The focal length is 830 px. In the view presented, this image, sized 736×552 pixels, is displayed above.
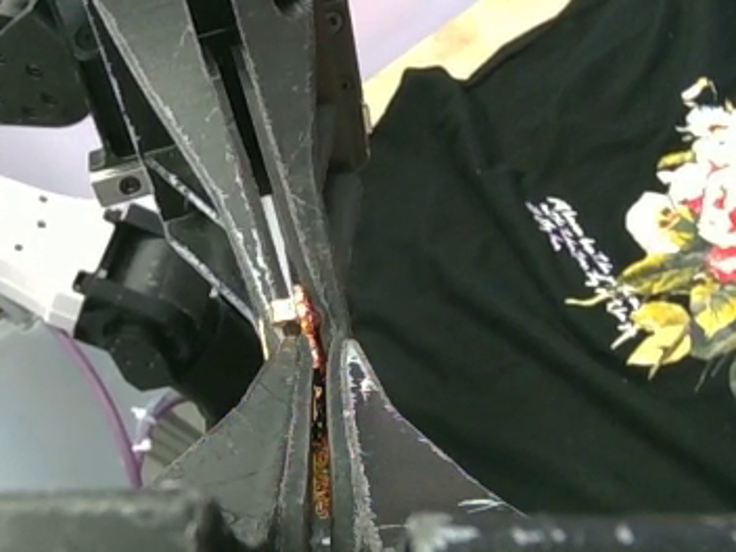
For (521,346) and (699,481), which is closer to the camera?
(699,481)

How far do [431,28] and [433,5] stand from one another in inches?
0.79

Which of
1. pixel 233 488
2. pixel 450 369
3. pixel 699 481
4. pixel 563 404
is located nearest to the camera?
pixel 233 488

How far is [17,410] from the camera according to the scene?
0.714m

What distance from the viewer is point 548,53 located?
1.897 ft

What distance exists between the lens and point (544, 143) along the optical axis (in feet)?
1.726

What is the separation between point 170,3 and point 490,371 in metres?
0.320

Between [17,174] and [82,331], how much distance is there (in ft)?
1.119

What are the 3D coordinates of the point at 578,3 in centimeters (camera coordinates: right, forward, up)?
(15.0, 58.8, 19.5)

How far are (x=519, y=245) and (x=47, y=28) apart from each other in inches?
11.60

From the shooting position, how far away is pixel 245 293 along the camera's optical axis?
18.7 cm

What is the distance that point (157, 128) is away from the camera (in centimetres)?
20.0

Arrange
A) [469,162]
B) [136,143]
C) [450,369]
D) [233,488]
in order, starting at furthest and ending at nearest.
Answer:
1. [469,162]
2. [450,369]
3. [136,143]
4. [233,488]

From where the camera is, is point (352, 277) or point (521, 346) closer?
point (521, 346)

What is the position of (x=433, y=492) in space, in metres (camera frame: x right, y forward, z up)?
(0.006, 0.081, -0.021)

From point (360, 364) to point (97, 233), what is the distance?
36.4cm

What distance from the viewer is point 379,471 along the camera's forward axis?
0.086 m

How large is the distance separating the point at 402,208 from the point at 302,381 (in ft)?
1.484

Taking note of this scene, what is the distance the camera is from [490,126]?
56.8 cm

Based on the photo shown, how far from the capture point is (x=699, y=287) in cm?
40.5

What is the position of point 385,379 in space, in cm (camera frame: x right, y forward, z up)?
(1.0, 48.9, -6.1)

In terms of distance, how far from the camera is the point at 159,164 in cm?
20.1

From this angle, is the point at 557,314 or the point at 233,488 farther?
the point at 557,314
